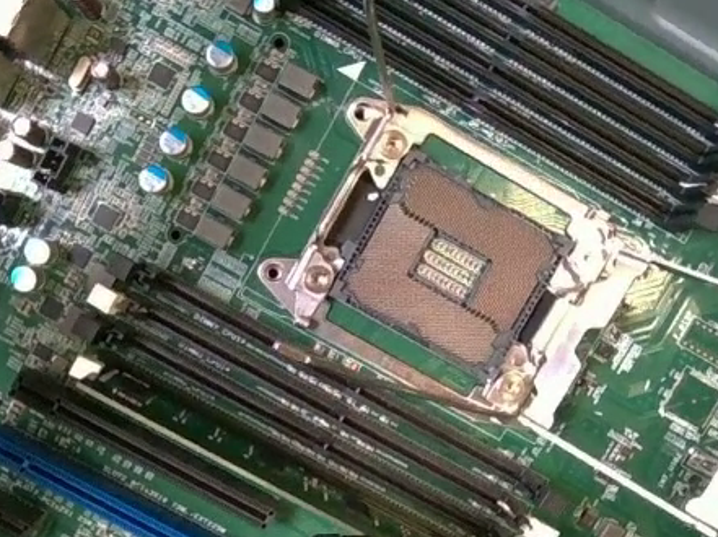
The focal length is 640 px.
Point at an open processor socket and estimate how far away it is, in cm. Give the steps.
Position in the image: (459, 267)
Edges: (333, 201), (580, 340)
Size in pixels = sqrt((580 - 333)^2 + (340 - 201)^2) = 283 px
Real size ≈ 8.6 cm
Depth = focal length * real size / size in pixels = 640 * 8.6 / 283 = 19.4 cm
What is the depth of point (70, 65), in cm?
19.4
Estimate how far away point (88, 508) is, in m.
0.198
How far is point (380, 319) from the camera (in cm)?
20.1
